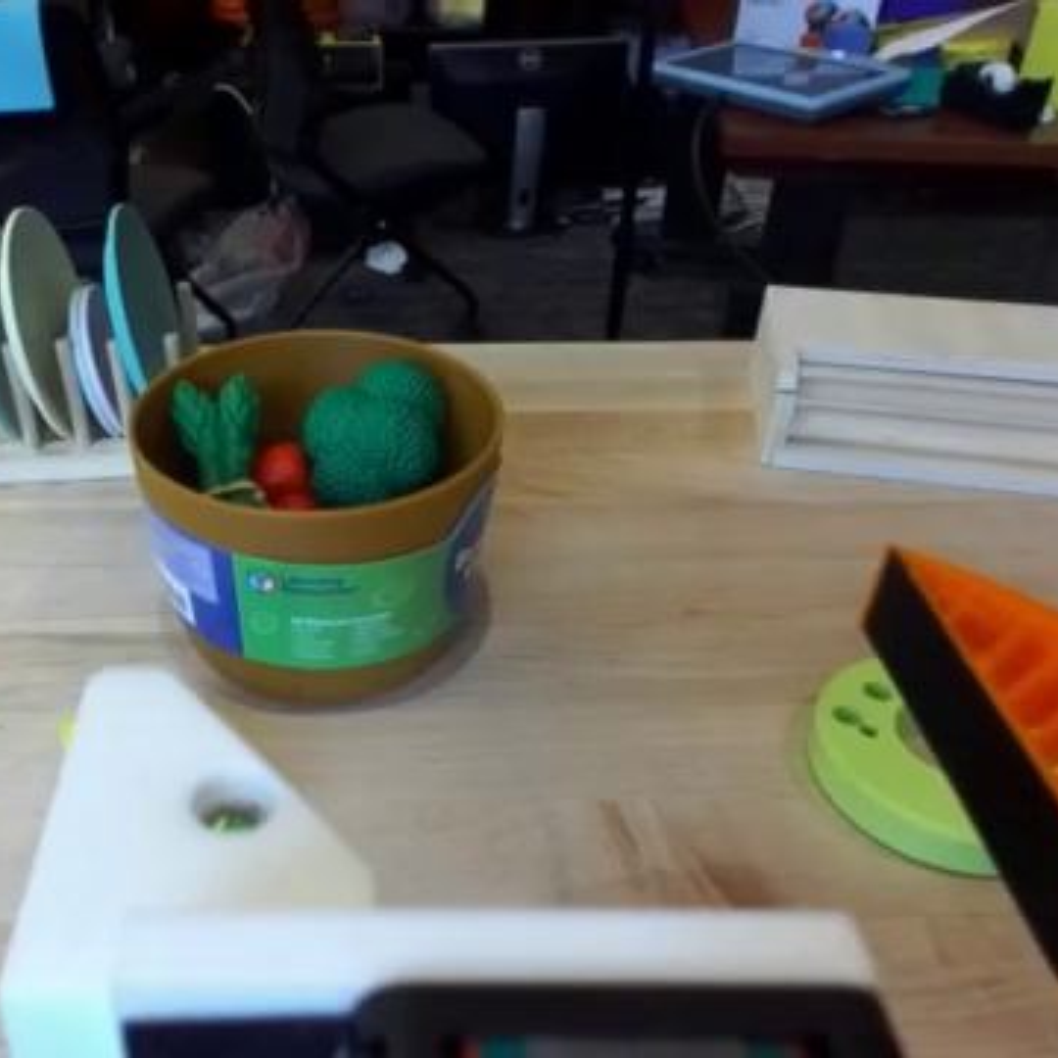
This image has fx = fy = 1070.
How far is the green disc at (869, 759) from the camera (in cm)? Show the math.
True size ≈ 7.0 cm
Endpoints: (826, 682), (930, 866)
Size in the image = √((930 − 826)² + (866 − 682)²) = 211 px
Depth = focal length × true size ÷ size in the image = 1070 × 7.0 ÷ 211 = 35.5 cm
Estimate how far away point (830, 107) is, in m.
1.391
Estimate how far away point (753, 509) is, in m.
0.514
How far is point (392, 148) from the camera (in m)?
2.432
